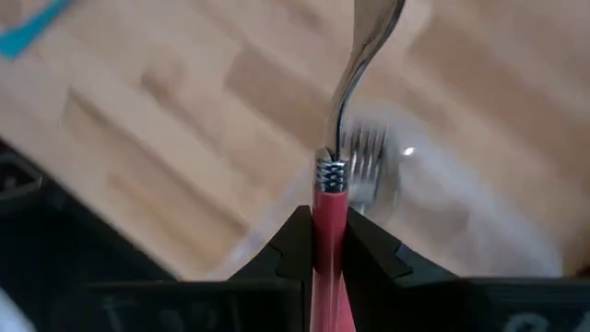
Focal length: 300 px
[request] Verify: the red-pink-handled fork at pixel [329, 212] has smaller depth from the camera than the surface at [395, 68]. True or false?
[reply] True.
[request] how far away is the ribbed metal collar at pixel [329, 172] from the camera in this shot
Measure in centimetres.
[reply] 8.6 centimetres.
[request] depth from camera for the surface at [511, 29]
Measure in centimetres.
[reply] 19.4 centimetres.
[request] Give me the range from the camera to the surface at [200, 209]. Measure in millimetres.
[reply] 275 millimetres.
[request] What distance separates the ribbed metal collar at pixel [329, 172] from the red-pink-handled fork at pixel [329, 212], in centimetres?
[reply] 1.2 centimetres.
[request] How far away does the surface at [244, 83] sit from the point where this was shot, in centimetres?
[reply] 24.0 centimetres.
